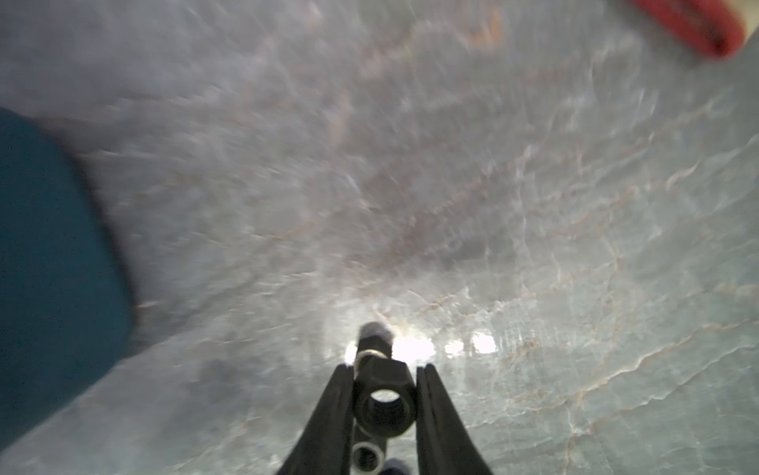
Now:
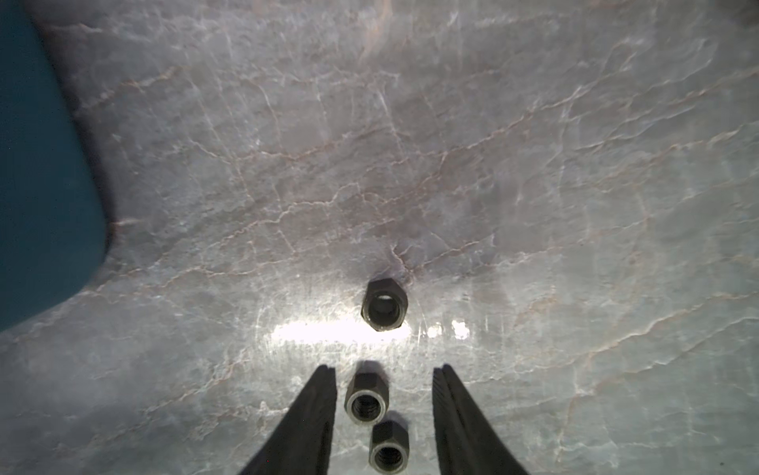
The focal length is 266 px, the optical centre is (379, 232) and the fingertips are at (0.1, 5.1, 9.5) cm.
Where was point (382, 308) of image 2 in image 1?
[371, 362]
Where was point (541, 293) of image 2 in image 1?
[522, 338]
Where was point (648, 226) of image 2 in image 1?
[619, 266]
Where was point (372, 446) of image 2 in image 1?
out of view
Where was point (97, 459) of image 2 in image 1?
out of view
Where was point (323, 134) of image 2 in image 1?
[303, 215]
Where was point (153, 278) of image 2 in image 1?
[172, 350]
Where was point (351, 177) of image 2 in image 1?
[331, 248]
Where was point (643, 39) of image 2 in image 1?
[583, 98]
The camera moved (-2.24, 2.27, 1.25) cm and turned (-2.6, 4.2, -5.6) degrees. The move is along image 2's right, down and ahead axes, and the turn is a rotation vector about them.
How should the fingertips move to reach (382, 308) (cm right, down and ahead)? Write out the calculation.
Match in image 1: (371, 362)
Lens distortion: small
Corrected for the turn = (371, 362) rotated by (2.6, -4.2, 5.6) degrees = (340, 346)
Disparity in x = 340 - 382 = -42 px
Pixels from centre = 340 - 379 = -39 px
Depth = (focal length · move right - pixels from centre · move ahead) / disparity = (266 · (-2.24) - (-39) · 1.25) / (-42) = (-595.84 - (-48.75)) / (-42) = -547.09 / (-42) = 13.0 cm
Right of the camera ≈ 0.1 cm
Down from the camera ≈ 3.5 cm
Offset = (right, down, depth) - fingertips = (0.1, 3.5, 13.0) - (0.1, 5.1, 9.5) = (0.0, -1.6, 3.5) cm
Would closing now pinch that exact spot? no
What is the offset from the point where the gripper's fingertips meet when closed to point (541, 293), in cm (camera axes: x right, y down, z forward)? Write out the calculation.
Match in image 1: (522, 338)
Lens distortion: small
Corrected for the turn = (522, 338) rotated by (2.6, -4.2, 5.6) degrees = (486, 333)
Disparity in x = 486 - 541 = -55 px
Pixels from centre = 486 - 379 = 107 px
Depth = (focal length · move right - pixels from centre · move ahead) / disparity = (266 · (-2.24) - 107 · 1.25) / (-55) = (-595.84 - 133.75) / (-55) = -729.59 / (-55) = 13.3 cm
Right of the camera ≈ 8.1 cm
Down from the camera ≈ 2.9 cm
Offset = (right, down, depth) - fingertips = (8.1, 2.9, 13.3) - (0.1, 5.1, 9.5) = (8.0, -2.2, 3.8) cm
Would closing now pinch that exact spot? no
